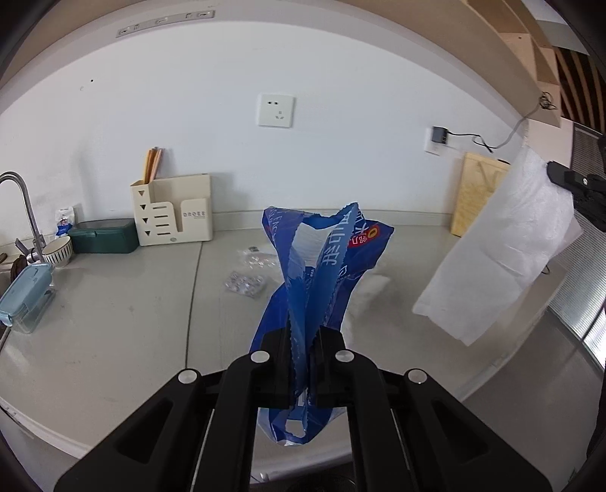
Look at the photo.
range to the blue wrapper near (322, 264) (cm) = 10.3
lens-to-worktop near (114, 322) distance (cm) = 29.9
dist the blue wrapper near (322, 264) to the worktop near (114, 322) (cm) = 40.8
the point at (171, 152) observed depth (cm) = 52.0
the point at (387, 316) to the point at (267, 243) dist (cm) = 35.7
